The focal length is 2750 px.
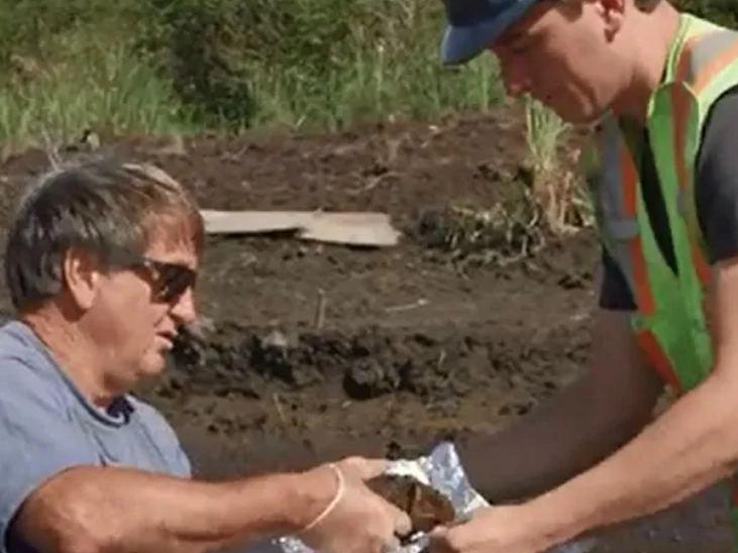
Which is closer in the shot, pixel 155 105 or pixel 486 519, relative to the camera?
pixel 486 519

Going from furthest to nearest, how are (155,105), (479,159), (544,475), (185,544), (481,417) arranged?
(155,105) → (479,159) → (481,417) → (544,475) → (185,544)

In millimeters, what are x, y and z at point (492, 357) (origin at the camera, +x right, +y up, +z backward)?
(576, -381, -12933)

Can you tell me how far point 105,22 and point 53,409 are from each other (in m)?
24.6

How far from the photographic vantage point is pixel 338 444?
12.3 metres

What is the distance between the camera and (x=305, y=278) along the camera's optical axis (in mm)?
14991

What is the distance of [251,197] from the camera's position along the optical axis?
56.1ft

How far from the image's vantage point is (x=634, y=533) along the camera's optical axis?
425 inches

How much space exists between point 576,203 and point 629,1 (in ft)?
37.5

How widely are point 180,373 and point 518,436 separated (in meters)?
8.69

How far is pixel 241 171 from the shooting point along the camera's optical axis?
18.0 meters

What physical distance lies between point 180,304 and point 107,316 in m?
0.11

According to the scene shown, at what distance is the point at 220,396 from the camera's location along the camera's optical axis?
1302cm

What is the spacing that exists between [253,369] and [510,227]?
2593 mm

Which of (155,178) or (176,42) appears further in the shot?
(176,42)

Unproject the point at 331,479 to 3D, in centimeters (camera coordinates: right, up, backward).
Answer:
(-5, -27, -359)

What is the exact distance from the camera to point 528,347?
1296 centimetres

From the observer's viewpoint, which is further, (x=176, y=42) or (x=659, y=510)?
(x=176, y=42)

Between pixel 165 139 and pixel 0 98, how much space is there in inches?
118

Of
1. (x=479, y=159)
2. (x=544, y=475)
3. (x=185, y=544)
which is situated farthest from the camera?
(x=479, y=159)

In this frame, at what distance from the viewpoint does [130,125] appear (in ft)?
73.0

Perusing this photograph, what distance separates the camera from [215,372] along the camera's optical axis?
13.1m

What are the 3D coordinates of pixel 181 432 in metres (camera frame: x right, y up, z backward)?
(-0.86, -0.72, -12.57)
